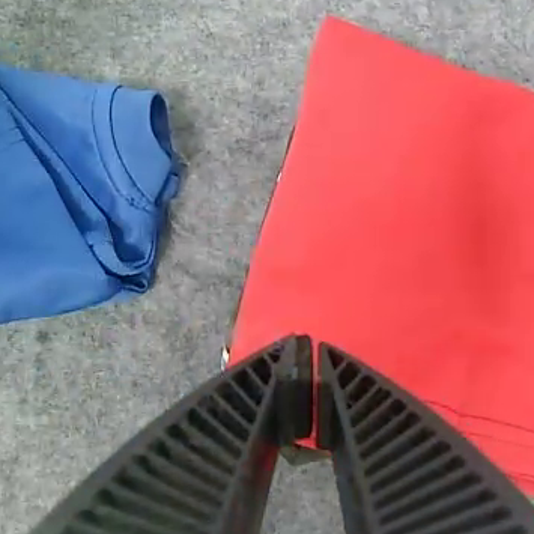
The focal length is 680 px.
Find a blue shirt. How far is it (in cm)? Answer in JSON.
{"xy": [20, 188], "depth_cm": 29.0}
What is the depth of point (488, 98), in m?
0.294
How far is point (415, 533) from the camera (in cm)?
8.4
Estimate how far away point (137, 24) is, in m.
0.333
